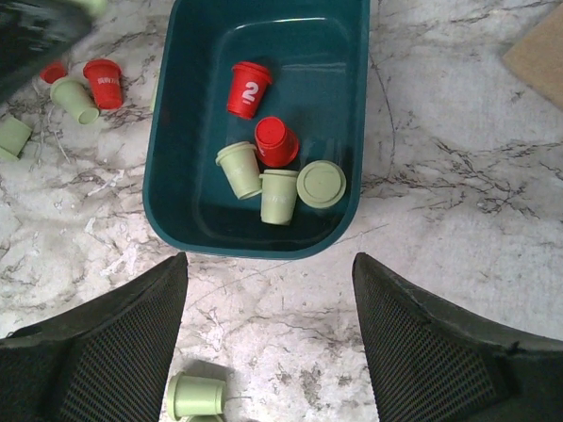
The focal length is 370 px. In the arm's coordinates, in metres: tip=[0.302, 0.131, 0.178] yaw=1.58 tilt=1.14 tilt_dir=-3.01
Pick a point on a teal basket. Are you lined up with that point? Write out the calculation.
Teal basket: pixel (307, 37)
Spot straight below the gripper: (320, 290)
Gap right in the image ~ -0.003 m
Gap up in the image ~ 0.230 m
Image right, in the arm's axes = (cos(yaw), sin(yaw)) = (cos(1.58), sin(1.58)) = (-0.009, 1.000)
Image up, in the arm's axes = (-sin(yaw), cos(yaw)) = (-1.000, -0.009)
Move = gap right * image right + gap up * image up = -0.003 * (-0.009, 1.000) + 0.230 * (-1.000, -0.009) = (-0.230, -0.005) m
Goal = tip + move = (0.302, 0.131) + (-0.230, -0.005) = (0.072, 0.126) m
Distance to move = sqrt((-0.230)**2 + (-0.005)**2) = 0.230 m
Lined up (within 0.02 m)? 0.230 >= 0.02, so no
